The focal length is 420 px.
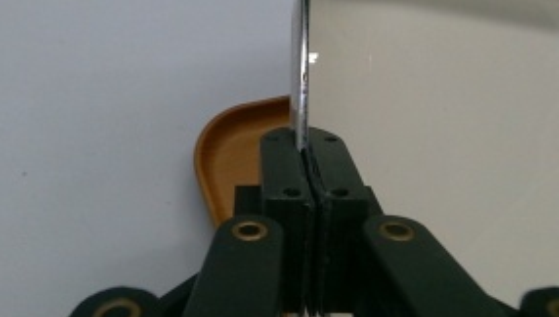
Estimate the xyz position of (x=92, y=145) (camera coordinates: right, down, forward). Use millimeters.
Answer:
(-87, -6, 193)

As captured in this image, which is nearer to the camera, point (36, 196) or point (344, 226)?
point (344, 226)

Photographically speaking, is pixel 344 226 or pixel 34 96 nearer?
pixel 344 226

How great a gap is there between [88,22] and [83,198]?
121 mm

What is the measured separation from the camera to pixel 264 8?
0.277 meters

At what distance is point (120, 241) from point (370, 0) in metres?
0.140

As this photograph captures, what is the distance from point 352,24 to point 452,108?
2.06 inches

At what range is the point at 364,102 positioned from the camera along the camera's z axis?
0.522 feet

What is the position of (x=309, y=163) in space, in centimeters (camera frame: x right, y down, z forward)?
(0.7, 0.1, 9.5)

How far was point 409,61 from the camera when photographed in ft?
0.559

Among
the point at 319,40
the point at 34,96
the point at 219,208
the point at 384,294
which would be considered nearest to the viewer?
the point at 384,294

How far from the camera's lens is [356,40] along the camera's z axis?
0.538ft

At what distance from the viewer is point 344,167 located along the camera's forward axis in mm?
91

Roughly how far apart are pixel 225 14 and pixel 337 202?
0.218 m

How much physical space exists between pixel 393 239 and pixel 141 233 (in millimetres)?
127

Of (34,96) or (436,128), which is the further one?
(34,96)

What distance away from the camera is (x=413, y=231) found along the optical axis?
0.074 meters

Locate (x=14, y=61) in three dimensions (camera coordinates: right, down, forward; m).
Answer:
(-0.141, -0.052, 0.214)

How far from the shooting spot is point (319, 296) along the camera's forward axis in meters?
0.083

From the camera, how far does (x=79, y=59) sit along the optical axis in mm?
223

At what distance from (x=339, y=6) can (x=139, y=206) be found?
116 mm

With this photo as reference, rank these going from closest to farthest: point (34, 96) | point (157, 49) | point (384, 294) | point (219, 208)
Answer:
point (384, 294) < point (219, 208) < point (34, 96) < point (157, 49)

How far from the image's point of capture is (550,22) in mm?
197
